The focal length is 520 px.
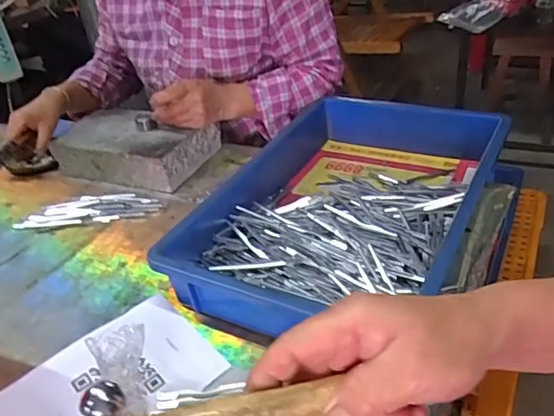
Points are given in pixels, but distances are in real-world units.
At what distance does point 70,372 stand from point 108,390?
34.6 centimetres

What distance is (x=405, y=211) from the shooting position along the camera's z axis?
634mm

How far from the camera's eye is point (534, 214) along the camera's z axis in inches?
39.88

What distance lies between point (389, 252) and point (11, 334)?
42.8 cm

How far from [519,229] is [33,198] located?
0.866 meters

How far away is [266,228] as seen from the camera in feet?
2.046

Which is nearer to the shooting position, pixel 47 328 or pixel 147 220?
pixel 47 328

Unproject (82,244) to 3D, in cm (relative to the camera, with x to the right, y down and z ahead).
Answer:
(-25.6, 4.8, 68.3)

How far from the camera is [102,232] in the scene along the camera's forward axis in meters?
0.702

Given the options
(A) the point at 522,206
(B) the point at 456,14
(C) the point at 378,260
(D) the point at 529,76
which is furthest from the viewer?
(D) the point at 529,76

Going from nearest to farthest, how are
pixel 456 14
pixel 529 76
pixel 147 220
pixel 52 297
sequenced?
pixel 52 297, pixel 147 220, pixel 456 14, pixel 529 76

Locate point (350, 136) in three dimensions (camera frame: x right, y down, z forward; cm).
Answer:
(11.4, -11.1, 81.2)

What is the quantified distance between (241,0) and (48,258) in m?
0.470

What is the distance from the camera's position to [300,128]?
2.488ft

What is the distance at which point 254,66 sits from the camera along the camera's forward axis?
899mm

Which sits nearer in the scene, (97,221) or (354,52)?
(97,221)

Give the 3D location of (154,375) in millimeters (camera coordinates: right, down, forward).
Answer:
(-118, 162, 503)

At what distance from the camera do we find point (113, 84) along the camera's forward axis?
40.52 inches

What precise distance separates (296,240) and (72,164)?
0.437m

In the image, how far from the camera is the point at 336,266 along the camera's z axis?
1.797 feet

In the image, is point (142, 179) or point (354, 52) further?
point (354, 52)

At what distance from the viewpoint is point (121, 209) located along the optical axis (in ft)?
2.436

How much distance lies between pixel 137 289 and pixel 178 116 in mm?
305
